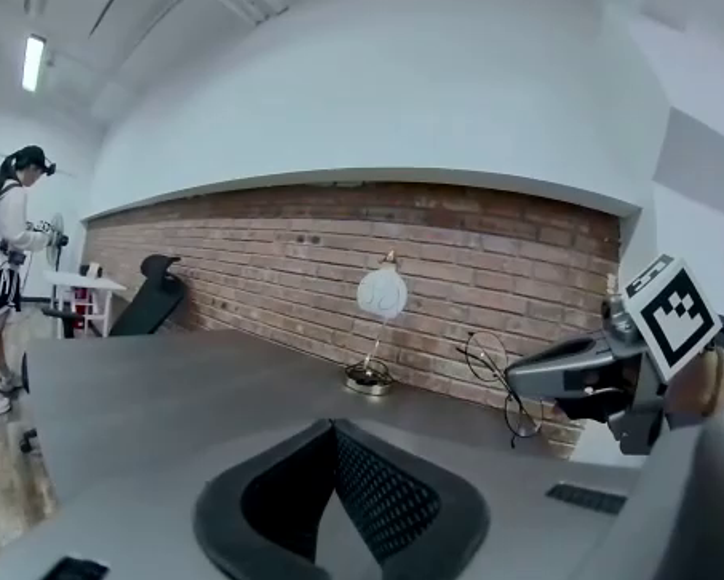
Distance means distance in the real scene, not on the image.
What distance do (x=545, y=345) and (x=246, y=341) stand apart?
1055 millimetres

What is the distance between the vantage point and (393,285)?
0.61 metres

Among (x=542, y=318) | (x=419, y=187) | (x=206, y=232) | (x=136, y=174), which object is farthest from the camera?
(x=136, y=174)

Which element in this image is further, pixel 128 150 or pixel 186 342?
pixel 128 150

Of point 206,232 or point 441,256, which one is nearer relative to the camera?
point 441,256

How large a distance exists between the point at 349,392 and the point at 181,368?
447mm

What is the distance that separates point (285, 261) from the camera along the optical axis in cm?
97.1

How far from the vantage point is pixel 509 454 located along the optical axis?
41.7 centimetres

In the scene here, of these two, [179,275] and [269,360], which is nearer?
[269,360]

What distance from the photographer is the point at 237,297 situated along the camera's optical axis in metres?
1.05

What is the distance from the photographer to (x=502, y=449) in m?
0.43

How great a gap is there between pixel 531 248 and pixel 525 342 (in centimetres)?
29.2

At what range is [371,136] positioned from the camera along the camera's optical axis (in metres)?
0.74

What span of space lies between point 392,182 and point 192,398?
2.903ft

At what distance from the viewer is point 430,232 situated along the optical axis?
2.600 feet

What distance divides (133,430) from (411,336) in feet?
2.46

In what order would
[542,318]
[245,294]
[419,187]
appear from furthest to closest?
1. [245,294]
2. [419,187]
3. [542,318]

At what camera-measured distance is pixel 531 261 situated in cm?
68.6

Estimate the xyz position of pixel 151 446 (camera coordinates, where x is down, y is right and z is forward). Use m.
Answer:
(0.218, -0.290, 0.222)

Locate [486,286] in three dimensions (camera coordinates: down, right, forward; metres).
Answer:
(-0.013, 0.391, 0.725)

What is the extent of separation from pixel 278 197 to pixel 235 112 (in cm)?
58.2

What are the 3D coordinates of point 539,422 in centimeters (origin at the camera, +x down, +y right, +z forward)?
(41.0, 57.8, 62.7)

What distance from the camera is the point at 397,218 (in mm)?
833
